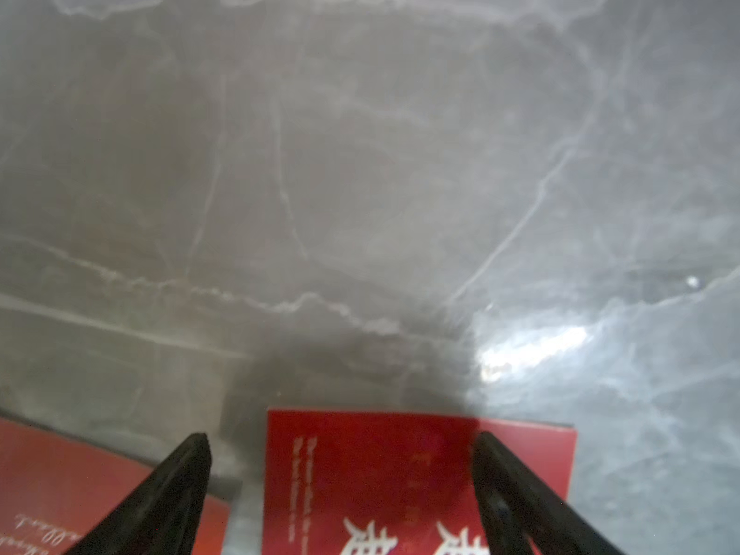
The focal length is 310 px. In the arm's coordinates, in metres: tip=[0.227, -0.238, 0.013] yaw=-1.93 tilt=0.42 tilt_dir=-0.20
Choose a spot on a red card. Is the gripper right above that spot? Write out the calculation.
Red card: at (369, 486)
Spot straight below the gripper: (339, 443)
Offset right in the picture ≈ 0.010 m
Offset up in the picture ≈ -0.013 m
Picture right, in the arm's axes = (cos(yaw), sin(yaw)) = (cos(-1.93), sin(-1.93)) = (-0.352, -0.936)
Picture up, in the arm's axes = (-sin(yaw), cos(yaw)) = (0.936, -0.352)
Move = offset right × picture right + offset up × picture up = 0.010 × (-0.352, -0.936) + (-0.013) × (0.936, -0.352) = (-0.016, -0.005) m
Target = tip + move = (0.227, -0.238) + (-0.016, -0.005) = (0.211, -0.243) m
Length of the move = √((-0.016)² + (-0.005)²) = 0.017 m
Lined up (within 0.02 m)? 0.017 < 0.02, so yes
